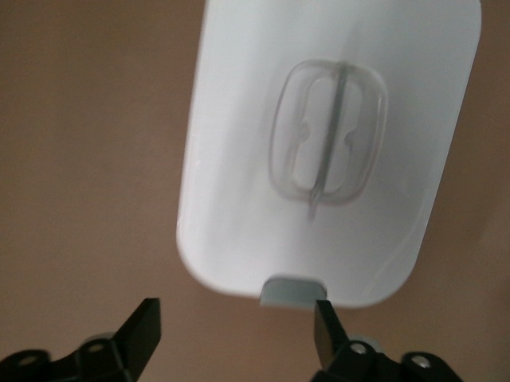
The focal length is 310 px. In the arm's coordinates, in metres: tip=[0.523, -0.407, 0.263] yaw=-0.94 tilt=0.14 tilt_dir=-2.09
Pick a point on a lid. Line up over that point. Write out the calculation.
Lid: pixel (335, 239)
Going straight down, the gripper lands at: (238, 235)
Error right in the picture ≈ 0.091 m
Error up in the picture ≈ -0.011 m
Picture right, in the arm's axes = (cos(yaw), sin(yaw)) = (cos(-0.94), sin(-0.94)) = (0.590, -0.808)
Picture up, in the arm's axes = (-sin(yaw), cos(yaw)) = (0.808, 0.590)
Move = error right × picture right + error up × picture up = 0.091 × (0.590, -0.808) + (-0.011) × (0.808, 0.590) = (0.045, -0.080) m
New position = tip + move = (0.523, -0.407) + (0.045, -0.080) = (0.568, -0.487) m
Distance to move = √(0.045² + (-0.080)²) = 0.092 m
Already lined up (within 0.02 m)? 0.092 ≥ 0.02, so no
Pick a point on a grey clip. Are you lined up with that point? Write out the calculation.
Grey clip: pixel (294, 290)
Going straight down, the gripper lands at: (238, 235)
Error right in the picture ≈ 0.052 m
Error up in the picture ≈ -0.060 m
Picture right, in the arm's axes = (cos(yaw), sin(yaw)) = (cos(-0.94), sin(-0.94)) = (0.590, -0.808)
Picture up, in the arm's axes = (-sin(yaw), cos(yaw)) = (0.808, 0.590)
Move = error right × picture right + error up × picture up = 0.052 × (0.590, -0.808) + (-0.060) × (0.808, 0.590) = (-0.018, -0.077) m
New position = tip + move = (0.523, -0.407) + (-0.018, -0.077) = (0.505, -0.484) m
Distance to move = √((-0.018)² + (-0.077)²) = 0.079 m
Lined up (within 0.02 m)? 0.079 ≥ 0.02, so no
